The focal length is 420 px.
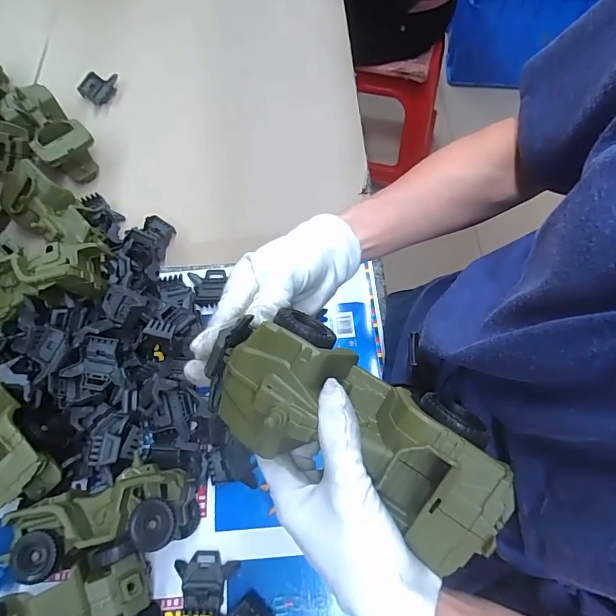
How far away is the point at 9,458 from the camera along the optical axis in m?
0.397

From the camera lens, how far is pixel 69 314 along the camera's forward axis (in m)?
0.500

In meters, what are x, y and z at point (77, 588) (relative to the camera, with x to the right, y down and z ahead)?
(-0.210, 0.256, 0.385)

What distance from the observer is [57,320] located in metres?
0.504

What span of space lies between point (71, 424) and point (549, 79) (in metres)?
0.549

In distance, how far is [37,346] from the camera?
18.34 inches

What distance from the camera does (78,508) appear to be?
1.384 ft

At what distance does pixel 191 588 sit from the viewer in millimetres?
429

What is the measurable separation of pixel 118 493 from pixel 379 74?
3.427 ft

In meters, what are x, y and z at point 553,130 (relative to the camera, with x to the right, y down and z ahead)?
(0.174, -0.126, 0.299)

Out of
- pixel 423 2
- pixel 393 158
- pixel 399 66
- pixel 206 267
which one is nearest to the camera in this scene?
pixel 206 267

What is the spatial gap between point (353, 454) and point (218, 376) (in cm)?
10.8

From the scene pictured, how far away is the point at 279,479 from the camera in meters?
0.263

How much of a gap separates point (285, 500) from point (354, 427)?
0.067 m

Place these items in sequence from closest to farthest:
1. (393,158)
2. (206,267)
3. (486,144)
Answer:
(486,144)
(206,267)
(393,158)

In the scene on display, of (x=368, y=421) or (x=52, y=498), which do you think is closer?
(x=368, y=421)

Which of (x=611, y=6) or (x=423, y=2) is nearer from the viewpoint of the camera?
(x=611, y=6)

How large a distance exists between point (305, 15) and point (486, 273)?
0.803 meters

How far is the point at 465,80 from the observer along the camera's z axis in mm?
1531

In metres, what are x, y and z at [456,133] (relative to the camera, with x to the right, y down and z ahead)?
(0.548, -0.646, 1.556)

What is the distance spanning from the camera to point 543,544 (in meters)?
0.218

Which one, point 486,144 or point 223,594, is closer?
point 486,144

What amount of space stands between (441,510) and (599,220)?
165 millimetres
